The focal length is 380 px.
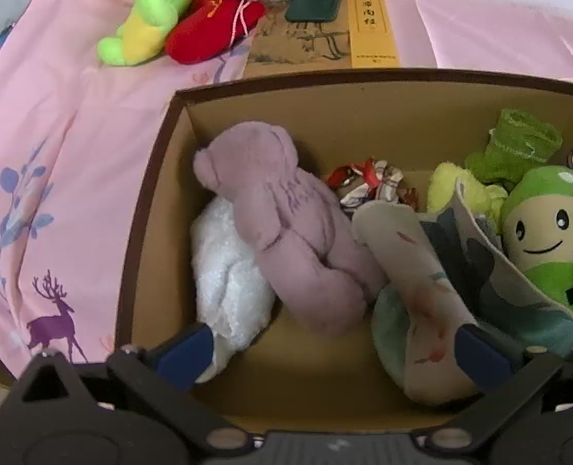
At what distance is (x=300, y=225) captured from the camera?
245 millimetres

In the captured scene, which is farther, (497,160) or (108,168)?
(108,168)

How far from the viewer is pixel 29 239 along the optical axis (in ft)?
1.22

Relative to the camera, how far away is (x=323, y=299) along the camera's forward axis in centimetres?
22.7

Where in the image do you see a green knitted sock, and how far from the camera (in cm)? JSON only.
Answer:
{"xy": [519, 144], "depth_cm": 24.8}

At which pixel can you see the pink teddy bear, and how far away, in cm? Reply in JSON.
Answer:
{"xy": [292, 227], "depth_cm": 24.3}

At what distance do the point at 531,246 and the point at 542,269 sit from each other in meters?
0.02

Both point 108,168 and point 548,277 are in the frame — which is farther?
point 108,168

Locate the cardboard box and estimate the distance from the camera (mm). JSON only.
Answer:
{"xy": [149, 221], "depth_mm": 218}

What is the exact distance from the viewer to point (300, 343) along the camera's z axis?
0.869ft

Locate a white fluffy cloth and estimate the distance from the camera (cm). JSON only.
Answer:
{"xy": [226, 278], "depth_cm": 25.1}

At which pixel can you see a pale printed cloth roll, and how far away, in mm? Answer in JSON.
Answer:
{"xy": [416, 282], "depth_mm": 204}

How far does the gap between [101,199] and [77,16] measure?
1.263ft

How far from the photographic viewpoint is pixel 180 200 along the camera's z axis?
26.1cm

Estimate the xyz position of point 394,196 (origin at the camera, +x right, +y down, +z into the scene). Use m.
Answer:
(0.077, -0.026, 0.267)

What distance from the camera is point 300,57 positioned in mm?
426

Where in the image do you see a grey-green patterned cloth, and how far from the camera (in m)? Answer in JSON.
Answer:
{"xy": [498, 267], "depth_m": 0.195}

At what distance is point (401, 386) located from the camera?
216mm

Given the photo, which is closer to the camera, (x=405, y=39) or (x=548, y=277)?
(x=548, y=277)

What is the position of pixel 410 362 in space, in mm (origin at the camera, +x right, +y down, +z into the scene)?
(71, 76, 206)

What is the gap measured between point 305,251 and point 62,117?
42.1 cm

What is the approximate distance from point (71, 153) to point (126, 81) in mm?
129

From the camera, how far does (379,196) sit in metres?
0.27
